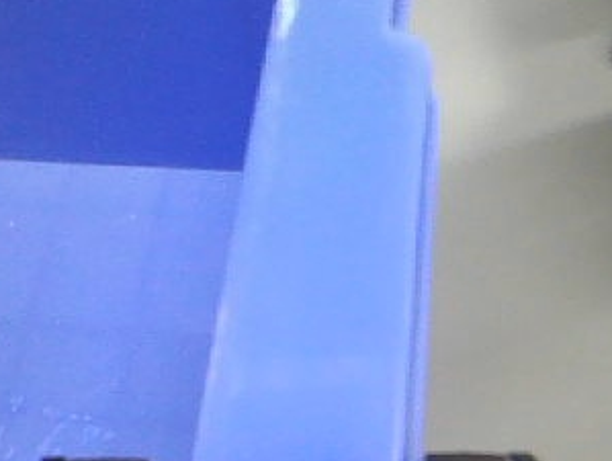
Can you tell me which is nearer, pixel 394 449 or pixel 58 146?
pixel 394 449

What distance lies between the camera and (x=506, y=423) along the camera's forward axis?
1143 millimetres

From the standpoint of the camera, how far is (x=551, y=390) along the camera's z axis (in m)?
1.159

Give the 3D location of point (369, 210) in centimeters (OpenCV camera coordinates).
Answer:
(0.8, -0.3, 12.7)

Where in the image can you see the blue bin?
(314,304)

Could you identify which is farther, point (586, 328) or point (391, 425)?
point (586, 328)

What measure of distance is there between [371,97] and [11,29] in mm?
172

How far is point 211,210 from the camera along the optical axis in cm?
31.9

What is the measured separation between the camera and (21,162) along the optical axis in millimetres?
336

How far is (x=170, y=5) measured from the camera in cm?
26.9

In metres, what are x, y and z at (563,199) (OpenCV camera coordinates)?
(0.338, -0.040, 1.341)

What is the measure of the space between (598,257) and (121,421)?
1076 mm

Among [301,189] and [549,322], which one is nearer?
[301,189]

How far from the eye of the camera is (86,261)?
314 mm

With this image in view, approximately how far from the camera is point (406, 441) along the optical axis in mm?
109

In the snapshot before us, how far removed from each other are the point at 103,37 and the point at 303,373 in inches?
7.39

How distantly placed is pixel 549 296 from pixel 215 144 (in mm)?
991

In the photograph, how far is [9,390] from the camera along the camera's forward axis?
0.951 ft
